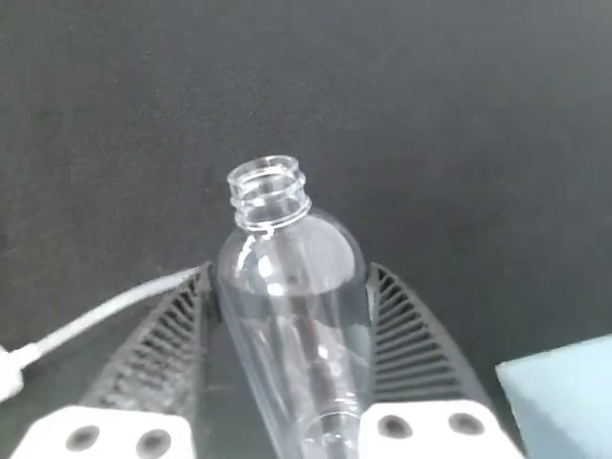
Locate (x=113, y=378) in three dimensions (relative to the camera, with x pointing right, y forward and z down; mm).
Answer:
(-39, 91, 32)

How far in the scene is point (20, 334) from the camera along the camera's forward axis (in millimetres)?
213

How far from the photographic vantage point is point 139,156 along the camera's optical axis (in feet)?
0.705

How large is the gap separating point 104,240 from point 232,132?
82mm

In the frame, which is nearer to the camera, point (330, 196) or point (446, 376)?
point (446, 376)

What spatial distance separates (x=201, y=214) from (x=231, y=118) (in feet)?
0.162

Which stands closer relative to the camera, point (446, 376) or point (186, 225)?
point (446, 376)

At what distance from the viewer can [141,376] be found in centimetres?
9.3

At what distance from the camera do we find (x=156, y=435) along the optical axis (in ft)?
0.251

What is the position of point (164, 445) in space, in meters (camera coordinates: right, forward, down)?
(-0.024, 0.077, 0.039)

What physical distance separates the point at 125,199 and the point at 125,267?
33 millimetres

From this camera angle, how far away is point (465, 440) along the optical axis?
0.074 metres

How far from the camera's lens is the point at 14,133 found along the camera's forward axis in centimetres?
21.9

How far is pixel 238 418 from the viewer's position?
20.2 centimetres

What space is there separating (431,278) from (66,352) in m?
0.179

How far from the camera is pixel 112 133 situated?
0.216 meters

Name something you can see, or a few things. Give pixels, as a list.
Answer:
- clear topless bottle [286, 288]
